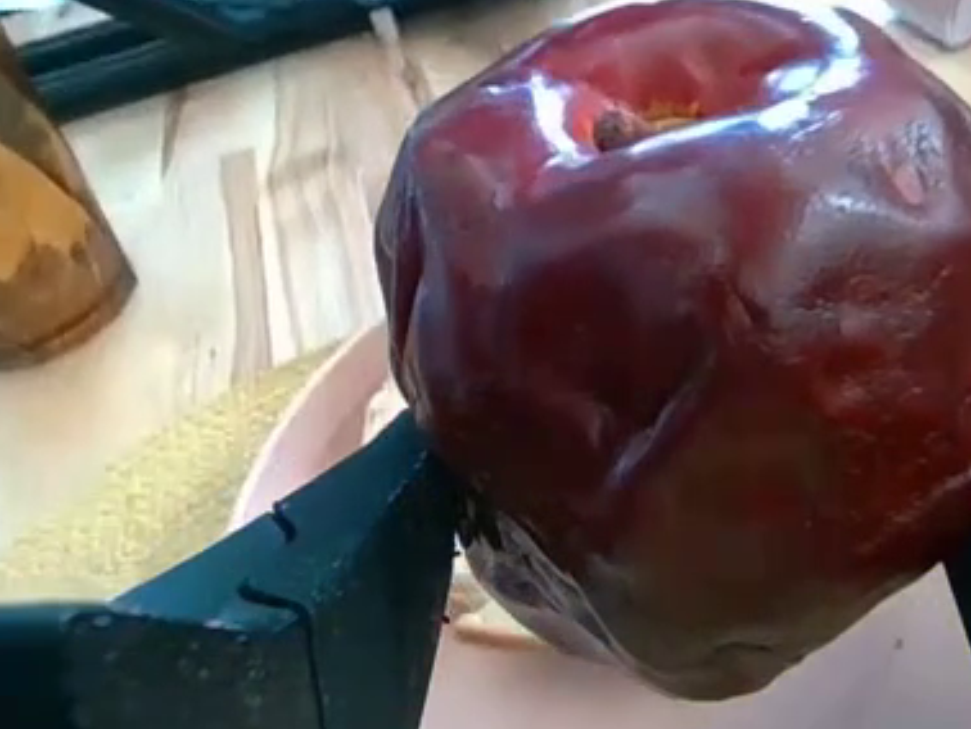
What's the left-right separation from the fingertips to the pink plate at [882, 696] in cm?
right: 4.7
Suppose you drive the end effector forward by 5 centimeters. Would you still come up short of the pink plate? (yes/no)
no
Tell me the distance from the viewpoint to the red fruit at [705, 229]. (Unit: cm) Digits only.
6.3
